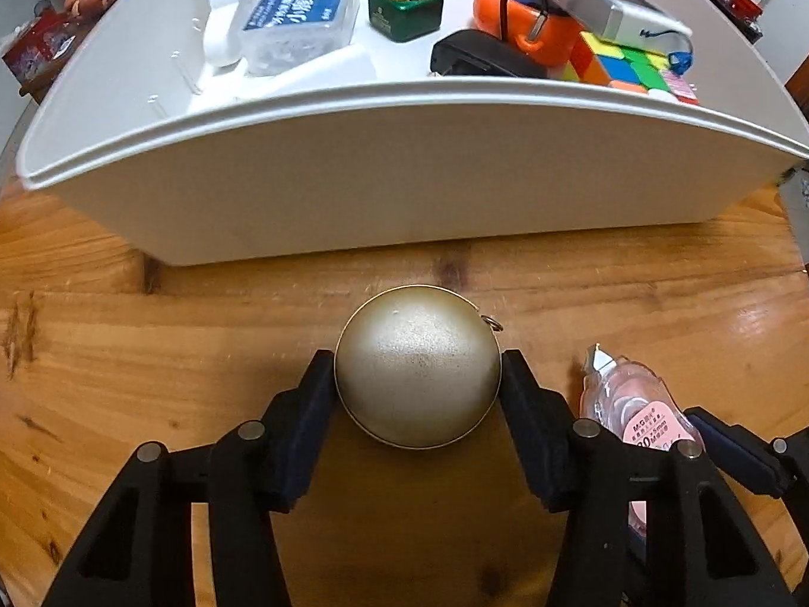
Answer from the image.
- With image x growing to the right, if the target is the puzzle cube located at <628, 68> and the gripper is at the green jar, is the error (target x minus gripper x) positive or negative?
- positive
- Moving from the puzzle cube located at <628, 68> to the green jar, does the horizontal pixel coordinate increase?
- no
